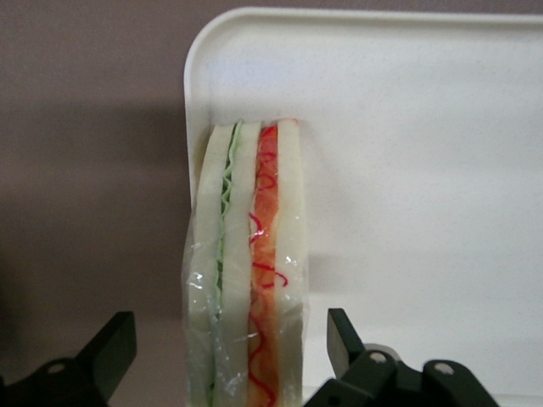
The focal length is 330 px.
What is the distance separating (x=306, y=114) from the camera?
182 millimetres

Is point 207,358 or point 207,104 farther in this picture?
point 207,104

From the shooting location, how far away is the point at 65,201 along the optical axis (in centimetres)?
20.8

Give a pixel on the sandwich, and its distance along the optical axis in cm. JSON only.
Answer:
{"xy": [249, 280], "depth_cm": 13.1}

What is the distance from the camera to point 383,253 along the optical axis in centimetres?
20.9

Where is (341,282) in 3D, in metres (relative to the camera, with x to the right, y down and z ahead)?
(0.045, 0.050, 0.218)

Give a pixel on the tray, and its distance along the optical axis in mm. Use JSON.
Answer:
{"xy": [407, 170], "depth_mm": 191}

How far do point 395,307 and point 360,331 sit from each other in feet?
0.101

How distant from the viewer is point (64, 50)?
6.99 inches

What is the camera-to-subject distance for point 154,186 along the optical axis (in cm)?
20.3

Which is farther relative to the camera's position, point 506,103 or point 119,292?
point 119,292

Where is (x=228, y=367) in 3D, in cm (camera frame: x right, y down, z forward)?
(-1.8, 6.2, 12.8)

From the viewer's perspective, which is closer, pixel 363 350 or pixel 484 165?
pixel 363 350

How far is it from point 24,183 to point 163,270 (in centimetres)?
10.1

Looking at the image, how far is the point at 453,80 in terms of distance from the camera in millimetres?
174

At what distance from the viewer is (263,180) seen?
0.159m

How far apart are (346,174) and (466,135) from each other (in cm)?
6.9

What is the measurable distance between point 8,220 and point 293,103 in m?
0.198

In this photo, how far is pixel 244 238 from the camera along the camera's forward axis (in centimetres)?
14.1
